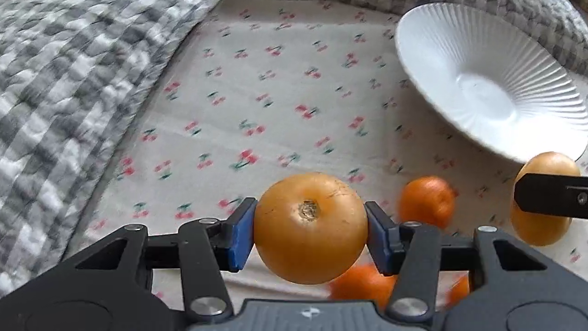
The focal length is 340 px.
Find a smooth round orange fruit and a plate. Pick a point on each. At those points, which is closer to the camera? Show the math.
Smooth round orange fruit: pixel (310, 228), depth ≈ 12.3 cm
Plate: pixel (527, 71), depth ≈ 31.5 cm
Depths: 12.3 < 31.5
Closer to the camera: smooth round orange fruit
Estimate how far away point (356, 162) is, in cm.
24.5
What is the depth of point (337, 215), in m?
0.13
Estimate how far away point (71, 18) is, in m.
0.22
